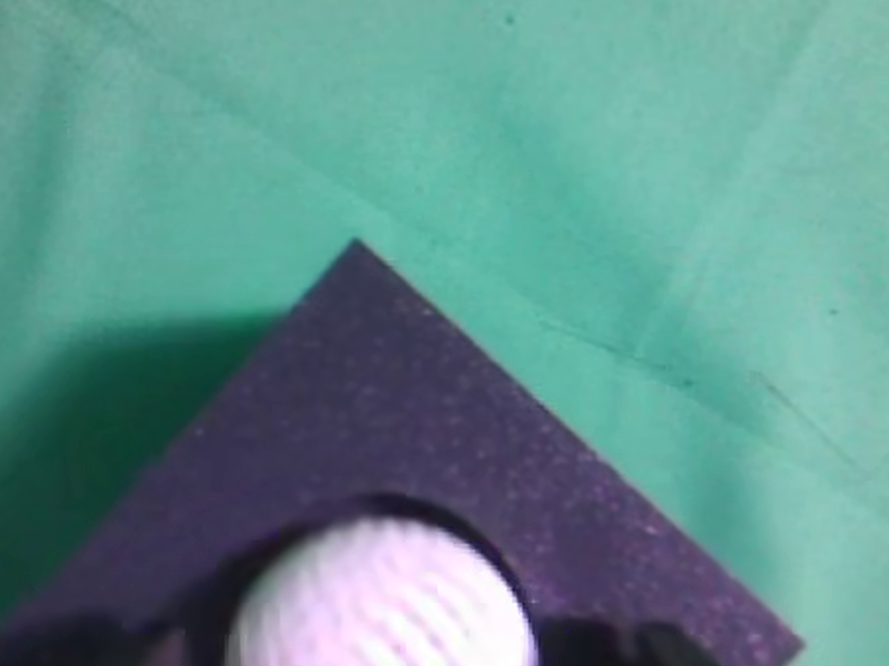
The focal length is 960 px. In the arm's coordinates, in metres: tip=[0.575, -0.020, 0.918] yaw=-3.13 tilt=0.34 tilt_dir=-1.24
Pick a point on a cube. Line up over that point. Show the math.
Cube: at (466, 448)
Where the gripper would land: (401, 612)
Error right in the picture ≈ 0.008 m
Error up in the picture ≈ 0.020 m
Picture right, in the arm's axes = (cos(yaw), sin(yaw)) = (cos(-3.13), sin(-3.13)) = (-1.000, -0.012)
Picture up, in the arm's axes = (-sin(yaw), cos(yaw)) = (0.012, -1.000)
Move = error right · picture right + error up · picture up = 0.008 · (-1.000, -0.012) + 0.020 · (0.012, -1.000) = (-0.008, -0.020) m
New position = tip + move = (0.575, -0.020) + (-0.008, -0.020) = (0.567, -0.040) m
Distance to move = √((-0.008)² + (-0.020)²) = 0.022 m
Already lined up (within 0.02 m)? 0.022 ≥ 0.02, so no
